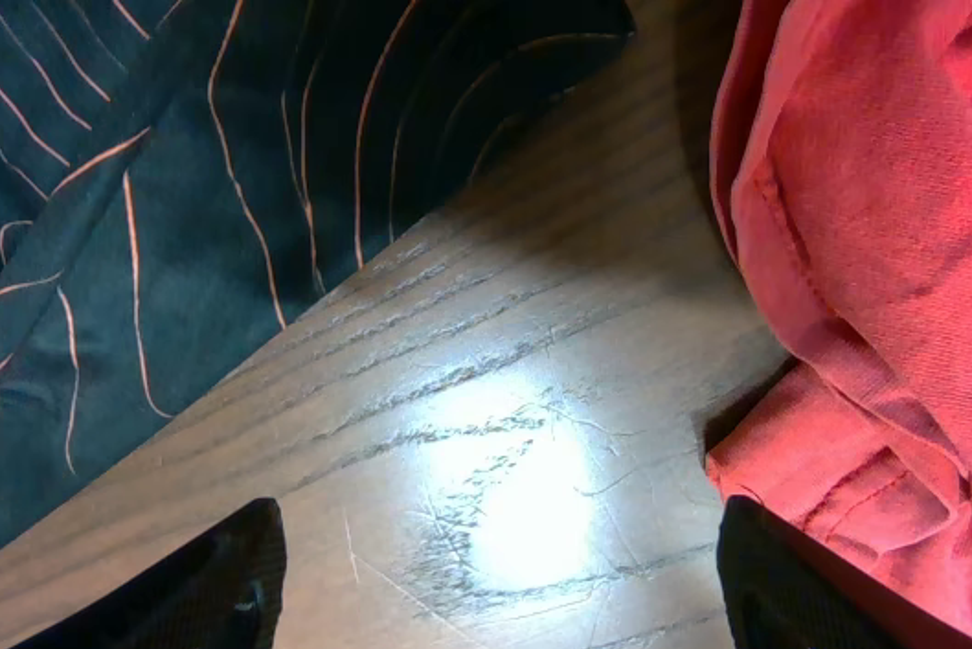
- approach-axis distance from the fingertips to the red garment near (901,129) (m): 0.042
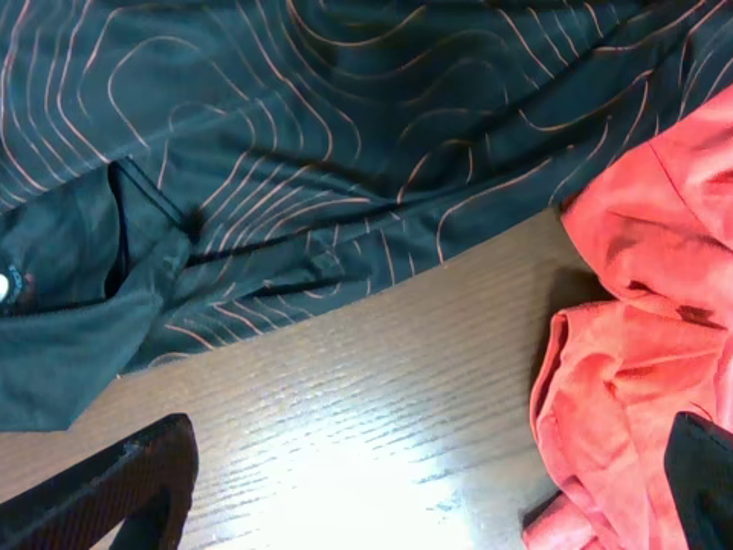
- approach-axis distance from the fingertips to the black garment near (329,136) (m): 0.198
